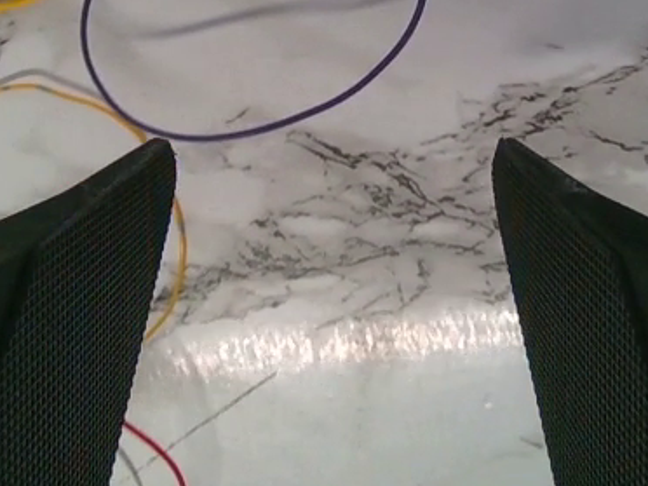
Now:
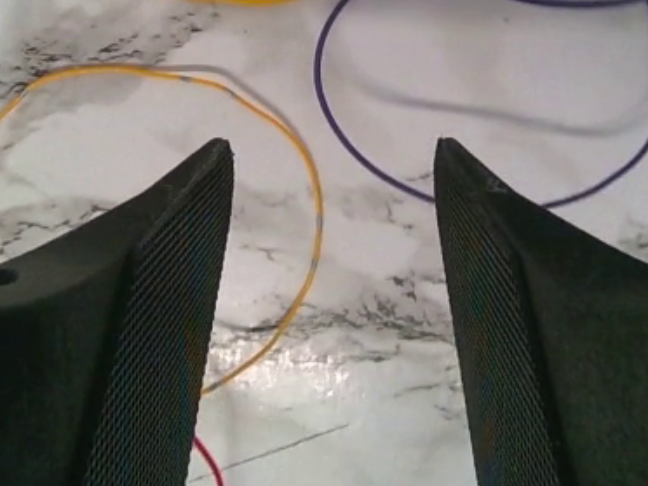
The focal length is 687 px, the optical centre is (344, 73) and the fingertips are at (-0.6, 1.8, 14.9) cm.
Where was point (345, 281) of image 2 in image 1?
[214, 235]
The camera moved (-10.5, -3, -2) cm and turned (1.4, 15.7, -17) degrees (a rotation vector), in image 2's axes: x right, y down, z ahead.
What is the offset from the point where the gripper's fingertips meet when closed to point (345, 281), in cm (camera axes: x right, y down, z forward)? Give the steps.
Same point in image 1: (214, 235)
Lens distortion: small
Corrected for the turn = (214, 235) rotated by (-1.4, -15.7, 17) degrees = (-47, 191)
Disparity in x = -47 − 345 = -392 px
Pixels from centre = -47 − 344 = -391 px
Depth = (focal length × move right − pixels from centre × move ahead) ÷ disparity = (687 × (-10.5) − (-391) × (-2)) ÷ (-392) = (-7213.5 − 782) ÷ (-392) = -7995.5 ÷ (-392) = 20.4 cm
Right of the camera = (x − centre x) × depth ÷ focal length = (345 − 344) × 20.4 ÷ 687 = 0.0 cm
Down from the camera = (y − centre y) × depth ÷ focal length = (281 − 73) × 20.4 ÷ 687 = 6.2 cm
Offset = (right, down, depth) − fingertips = (0.0, 6.2, 20.4) − (-0.6, 1.8, 14.9) = (0.6, 4.4, 5.5) cm
Would closing now pinch that exact spot? no
